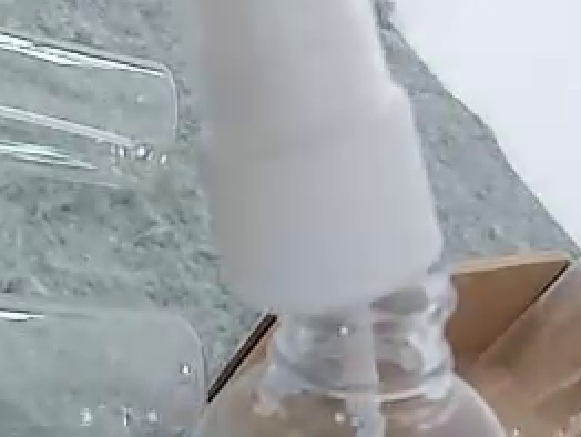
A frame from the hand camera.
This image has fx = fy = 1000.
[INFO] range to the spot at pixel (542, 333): 15.1 inches
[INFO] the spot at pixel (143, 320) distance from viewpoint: 12.1 inches
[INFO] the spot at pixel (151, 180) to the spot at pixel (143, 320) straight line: 2.8 inches
